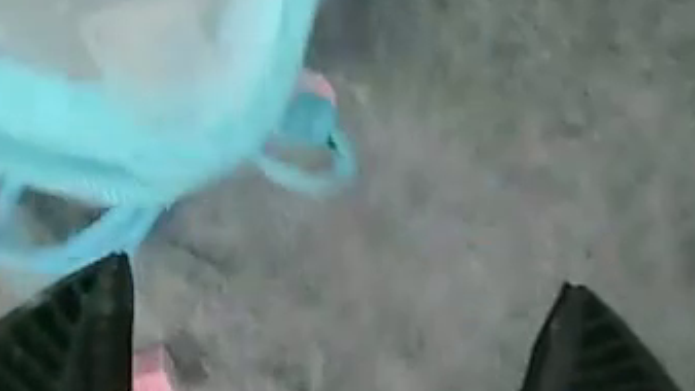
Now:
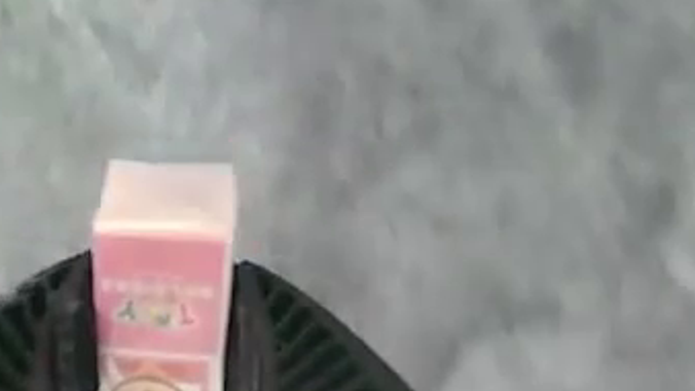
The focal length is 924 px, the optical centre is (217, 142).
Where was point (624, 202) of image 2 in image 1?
out of view
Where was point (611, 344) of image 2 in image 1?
out of view
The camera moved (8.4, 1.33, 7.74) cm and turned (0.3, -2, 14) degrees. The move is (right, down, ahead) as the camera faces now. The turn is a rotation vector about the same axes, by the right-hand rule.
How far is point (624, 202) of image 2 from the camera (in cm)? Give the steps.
Match in image 1: out of view, so can't triangulate
Depth by eye ≈ 17.9 cm
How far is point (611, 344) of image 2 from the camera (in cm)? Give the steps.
Match in image 1: out of view, so can't triangulate
Depth by eye ≈ 18.4 cm
